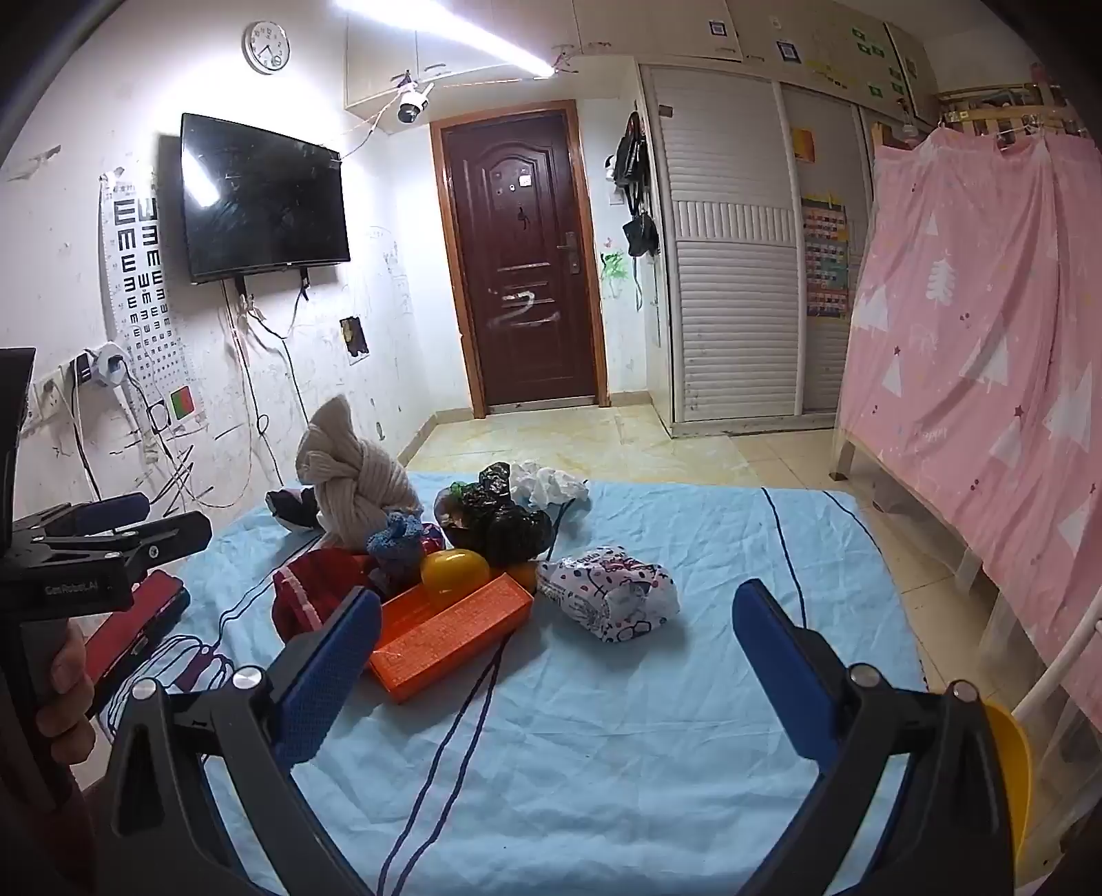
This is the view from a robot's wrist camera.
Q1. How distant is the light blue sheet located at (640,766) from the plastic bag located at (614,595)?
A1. Approximately 8.9 centimetres

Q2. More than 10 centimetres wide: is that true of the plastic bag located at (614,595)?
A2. No

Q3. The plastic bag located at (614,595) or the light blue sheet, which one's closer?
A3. The light blue sheet

